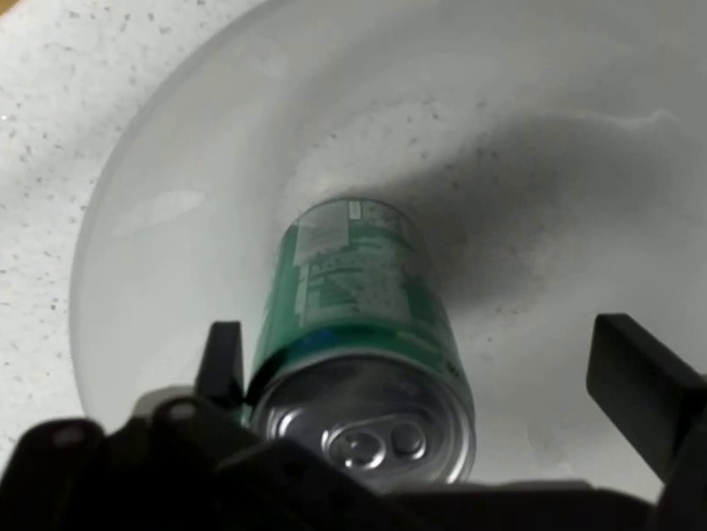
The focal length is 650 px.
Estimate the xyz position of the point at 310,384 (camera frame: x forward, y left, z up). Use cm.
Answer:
(14.5, 1.0, -2.7)

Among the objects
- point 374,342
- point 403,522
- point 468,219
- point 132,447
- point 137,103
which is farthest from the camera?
point 468,219

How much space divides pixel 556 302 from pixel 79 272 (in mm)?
184

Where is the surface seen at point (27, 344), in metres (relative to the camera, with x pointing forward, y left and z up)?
(0.255, 0.134, -0.032)

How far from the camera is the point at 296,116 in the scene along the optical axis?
224mm

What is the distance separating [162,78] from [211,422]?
146 millimetres

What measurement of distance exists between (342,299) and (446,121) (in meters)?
0.09

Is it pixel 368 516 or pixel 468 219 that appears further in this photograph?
pixel 468 219

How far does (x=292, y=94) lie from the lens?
0.725 ft

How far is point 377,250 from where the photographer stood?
0.626 ft

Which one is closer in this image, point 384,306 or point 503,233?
point 384,306

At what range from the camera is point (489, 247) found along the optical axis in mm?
248

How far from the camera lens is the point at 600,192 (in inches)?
9.50

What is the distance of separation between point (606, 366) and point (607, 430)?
0.457 feet

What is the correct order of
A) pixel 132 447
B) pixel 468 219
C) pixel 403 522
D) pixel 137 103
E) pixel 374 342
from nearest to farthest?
pixel 403 522 → pixel 132 447 → pixel 374 342 → pixel 137 103 → pixel 468 219

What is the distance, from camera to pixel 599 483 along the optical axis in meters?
0.29

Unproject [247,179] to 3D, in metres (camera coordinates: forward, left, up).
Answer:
(0.231, 0.038, 0.031)

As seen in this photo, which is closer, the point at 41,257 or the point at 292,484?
the point at 292,484

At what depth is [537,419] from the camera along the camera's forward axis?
0.28m

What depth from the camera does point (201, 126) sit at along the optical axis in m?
0.22

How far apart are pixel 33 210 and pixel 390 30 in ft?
0.47

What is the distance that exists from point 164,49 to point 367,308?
0.393 feet

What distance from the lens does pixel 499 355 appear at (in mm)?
266
